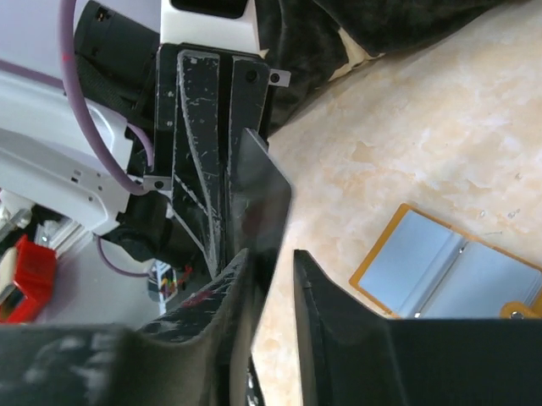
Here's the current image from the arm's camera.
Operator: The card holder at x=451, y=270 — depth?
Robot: About 0.327 m.
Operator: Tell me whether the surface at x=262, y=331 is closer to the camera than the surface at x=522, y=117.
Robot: No.
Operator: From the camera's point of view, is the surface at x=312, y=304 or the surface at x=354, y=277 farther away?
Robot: The surface at x=354, y=277.
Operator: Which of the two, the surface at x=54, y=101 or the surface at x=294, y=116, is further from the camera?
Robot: The surface at x=294, y=116.
